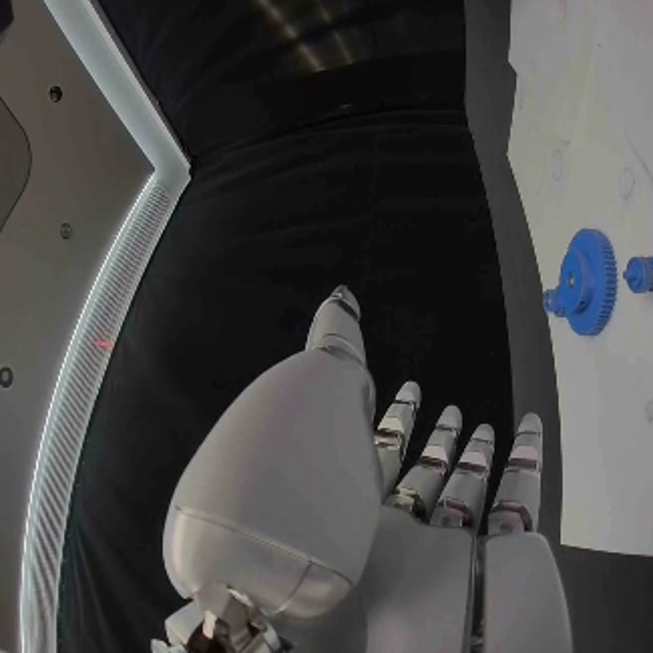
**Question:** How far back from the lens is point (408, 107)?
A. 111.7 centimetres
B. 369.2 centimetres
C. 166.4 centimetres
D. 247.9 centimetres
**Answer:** A

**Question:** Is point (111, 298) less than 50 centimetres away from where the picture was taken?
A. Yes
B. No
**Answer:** B

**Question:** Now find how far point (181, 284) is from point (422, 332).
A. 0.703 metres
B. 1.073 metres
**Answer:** B

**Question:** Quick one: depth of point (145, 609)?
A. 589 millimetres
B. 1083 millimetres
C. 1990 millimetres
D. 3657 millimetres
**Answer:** A

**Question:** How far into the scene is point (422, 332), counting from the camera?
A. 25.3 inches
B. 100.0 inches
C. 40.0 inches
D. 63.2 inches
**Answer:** A

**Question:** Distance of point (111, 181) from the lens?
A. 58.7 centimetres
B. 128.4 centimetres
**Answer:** B

